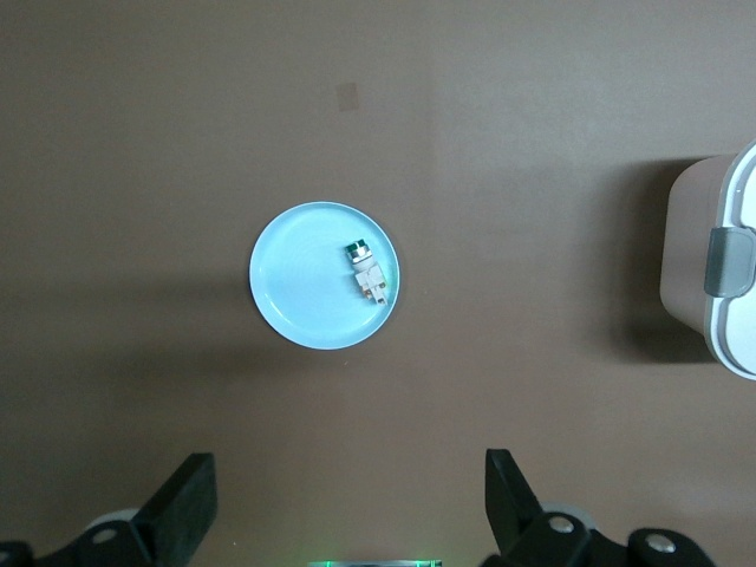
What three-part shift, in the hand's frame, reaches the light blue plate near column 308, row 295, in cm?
Left 8.3 centimeters; up 1.7 centimeters; forward 41.8 centimeters

